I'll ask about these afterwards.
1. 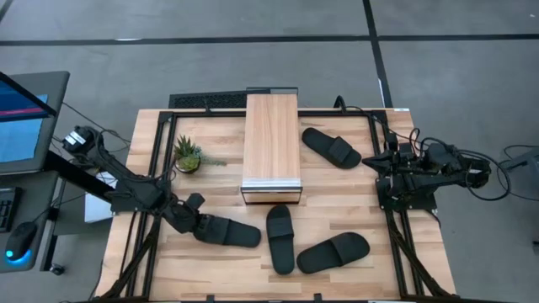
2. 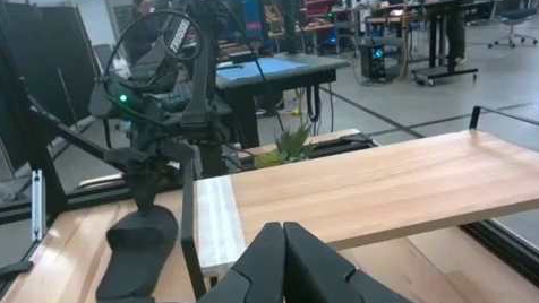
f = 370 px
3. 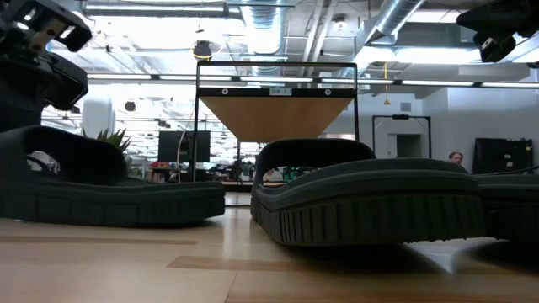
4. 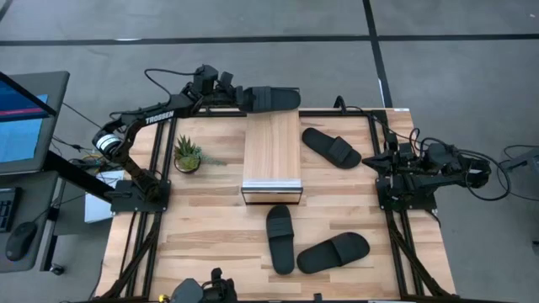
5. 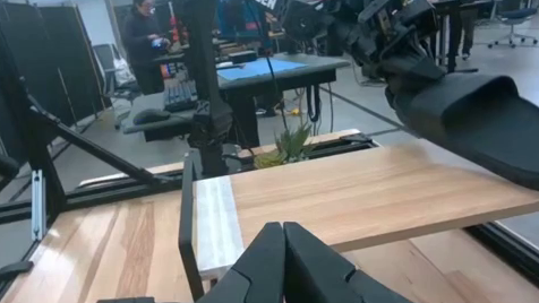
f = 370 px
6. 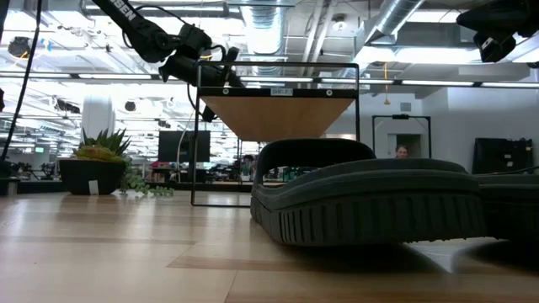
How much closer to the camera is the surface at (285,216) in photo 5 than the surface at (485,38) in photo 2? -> 5441 millimeters
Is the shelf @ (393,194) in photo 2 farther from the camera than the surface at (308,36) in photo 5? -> no
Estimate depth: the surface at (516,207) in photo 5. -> 342 millimeters
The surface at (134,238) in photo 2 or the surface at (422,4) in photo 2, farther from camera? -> the surface at (422,4) in photo 2
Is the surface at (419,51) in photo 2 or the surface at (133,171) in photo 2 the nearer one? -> the surface at (133,171) in photo 2
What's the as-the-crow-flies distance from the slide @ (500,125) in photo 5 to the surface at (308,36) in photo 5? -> 301 millimeters
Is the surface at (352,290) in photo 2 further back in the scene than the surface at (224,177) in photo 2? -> no
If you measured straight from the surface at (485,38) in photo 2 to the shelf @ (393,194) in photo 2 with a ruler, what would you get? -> 6497 millimeters
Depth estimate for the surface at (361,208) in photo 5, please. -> 372 millimeters
